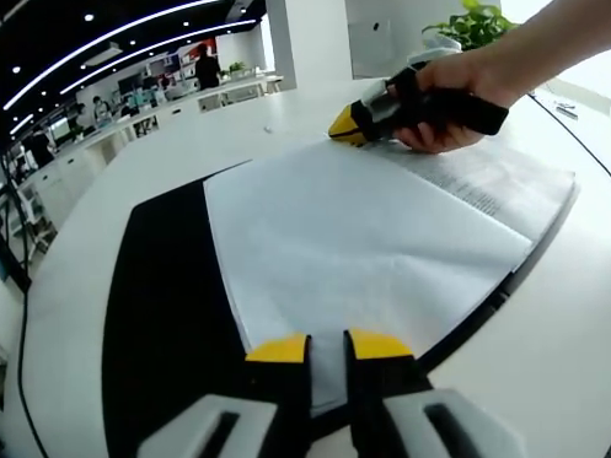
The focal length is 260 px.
how much farther is pixel (502, 183) compared to pixel (335, 330)
[m]

Pixel (502, 183) is farther by 0.06 m.

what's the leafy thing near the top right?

it's a green plant, sitting toward the back of the table.

Which sits further from the lens, the green plant seen at (471, 21) or pixel (258, 27)?

Farther: pixel (258, 27)

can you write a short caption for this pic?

a hand and a gripper work over sheets of paper on a white table in a bright, open room.

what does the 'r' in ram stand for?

random

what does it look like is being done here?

someone seems to be handling or lining up sheets of paper using yellow-tipped grippers.

